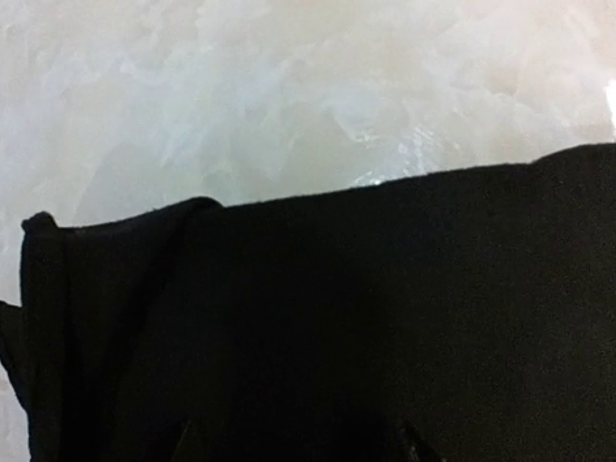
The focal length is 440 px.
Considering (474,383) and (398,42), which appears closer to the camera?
(474,383)

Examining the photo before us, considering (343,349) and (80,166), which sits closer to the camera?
(343,349)

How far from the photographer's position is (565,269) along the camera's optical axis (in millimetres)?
104

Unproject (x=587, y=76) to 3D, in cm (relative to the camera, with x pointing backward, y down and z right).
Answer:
(-12.8, -5.3, 9.8)

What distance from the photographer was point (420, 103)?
0.131 m

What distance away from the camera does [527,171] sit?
4.30 inches

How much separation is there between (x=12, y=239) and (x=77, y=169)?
38 mm

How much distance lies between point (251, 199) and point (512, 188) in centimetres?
7.5

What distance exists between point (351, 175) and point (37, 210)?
11.0 centimetres

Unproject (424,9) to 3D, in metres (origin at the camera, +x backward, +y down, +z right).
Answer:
(-0.135, -0.075, 0.040)

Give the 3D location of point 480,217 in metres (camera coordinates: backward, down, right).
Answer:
(-0.107, -0.003, 0.044)

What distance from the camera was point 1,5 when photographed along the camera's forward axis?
0.152 meters

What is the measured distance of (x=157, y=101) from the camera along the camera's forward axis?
0.139 m

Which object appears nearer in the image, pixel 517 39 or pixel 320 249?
pixel 320 249

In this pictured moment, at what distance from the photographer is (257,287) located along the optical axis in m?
0.104

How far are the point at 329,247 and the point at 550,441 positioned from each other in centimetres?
7.9

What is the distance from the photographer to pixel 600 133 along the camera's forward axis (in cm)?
12.6

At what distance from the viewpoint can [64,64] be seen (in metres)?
0.144

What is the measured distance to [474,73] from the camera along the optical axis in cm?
13.1

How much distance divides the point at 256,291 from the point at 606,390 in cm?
9.9

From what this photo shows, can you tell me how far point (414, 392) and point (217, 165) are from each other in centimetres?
8.7
